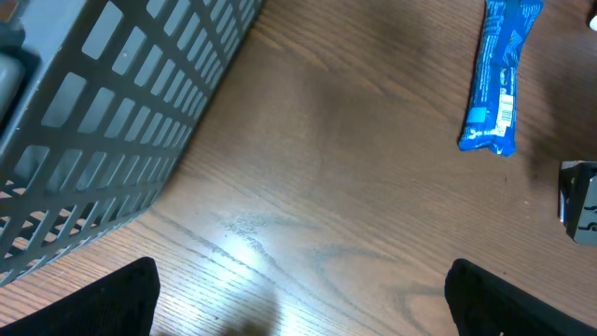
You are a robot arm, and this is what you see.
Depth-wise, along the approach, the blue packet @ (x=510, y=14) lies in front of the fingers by 0.330 m.
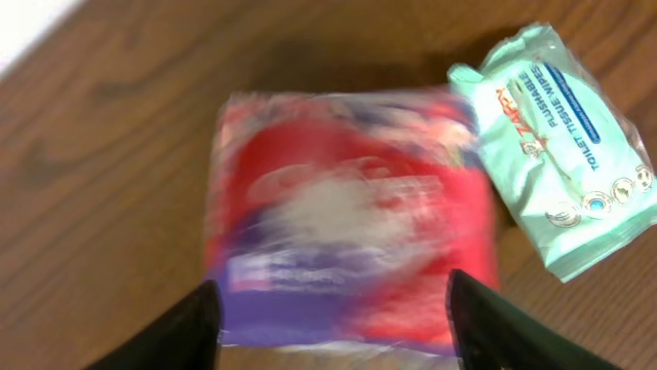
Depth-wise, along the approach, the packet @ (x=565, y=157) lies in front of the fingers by 0.090 m.
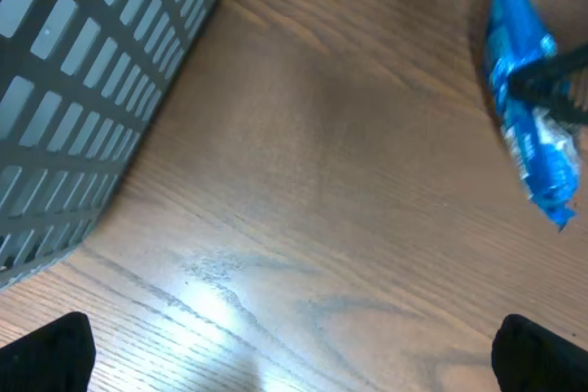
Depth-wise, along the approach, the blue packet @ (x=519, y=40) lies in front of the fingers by 0.263 m.
